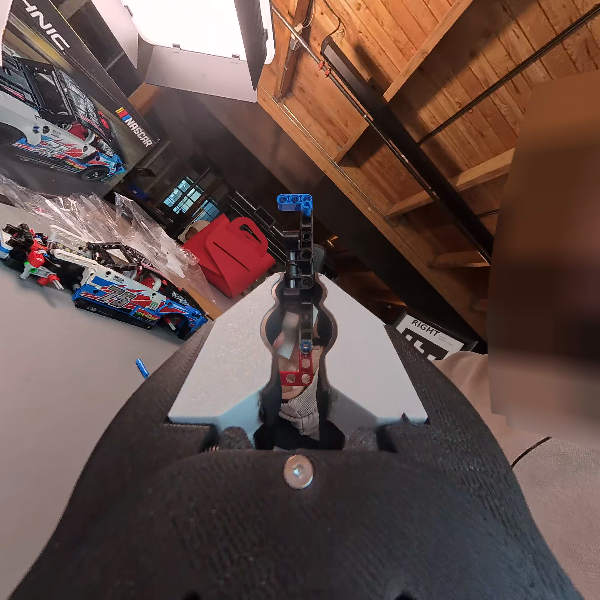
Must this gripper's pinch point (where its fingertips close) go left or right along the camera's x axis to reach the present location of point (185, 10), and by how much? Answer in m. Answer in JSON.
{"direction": "left", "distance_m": 0.197}

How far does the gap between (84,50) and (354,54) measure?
10.907ft

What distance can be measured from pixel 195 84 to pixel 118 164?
0.233 m

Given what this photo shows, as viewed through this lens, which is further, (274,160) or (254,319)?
(274,160)

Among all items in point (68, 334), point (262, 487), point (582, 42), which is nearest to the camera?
point (262, 487)

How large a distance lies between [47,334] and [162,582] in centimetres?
26.3

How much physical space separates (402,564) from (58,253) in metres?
0.367

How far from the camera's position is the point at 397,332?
9.3cm

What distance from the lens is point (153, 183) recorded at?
4328 millimetres

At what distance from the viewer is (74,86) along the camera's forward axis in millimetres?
410

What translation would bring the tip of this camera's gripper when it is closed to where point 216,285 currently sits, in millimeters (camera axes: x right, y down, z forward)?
(-350, -45, 903)

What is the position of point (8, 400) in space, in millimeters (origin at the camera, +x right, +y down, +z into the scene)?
(-172, 59, 148)

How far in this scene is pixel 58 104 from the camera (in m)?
0.409

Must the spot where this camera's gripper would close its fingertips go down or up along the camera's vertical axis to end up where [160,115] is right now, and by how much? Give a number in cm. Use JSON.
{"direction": "up", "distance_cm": 288.2}

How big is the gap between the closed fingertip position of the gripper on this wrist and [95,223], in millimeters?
445

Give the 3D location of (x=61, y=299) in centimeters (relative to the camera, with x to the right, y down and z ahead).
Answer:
(-25.7, -0.1, 27.2)

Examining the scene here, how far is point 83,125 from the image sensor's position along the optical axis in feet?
1.486

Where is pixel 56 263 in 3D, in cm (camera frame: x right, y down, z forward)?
(-25.9, -3.8, 26.8)

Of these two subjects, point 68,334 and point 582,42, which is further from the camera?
point 582,42

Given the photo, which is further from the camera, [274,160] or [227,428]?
[274,160]

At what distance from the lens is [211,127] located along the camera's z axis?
427.8cm

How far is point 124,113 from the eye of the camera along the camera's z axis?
492 millimetres

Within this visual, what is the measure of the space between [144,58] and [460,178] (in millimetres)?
3356

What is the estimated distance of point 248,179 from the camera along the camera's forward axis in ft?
15.695

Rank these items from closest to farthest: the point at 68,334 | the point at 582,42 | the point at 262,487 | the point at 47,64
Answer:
1. the point at 262,487
2. the point at 68,334
3. the point at 47,64
4. the point at 582,42

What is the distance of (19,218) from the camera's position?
1.186 ft

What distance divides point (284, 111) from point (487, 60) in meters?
2.604
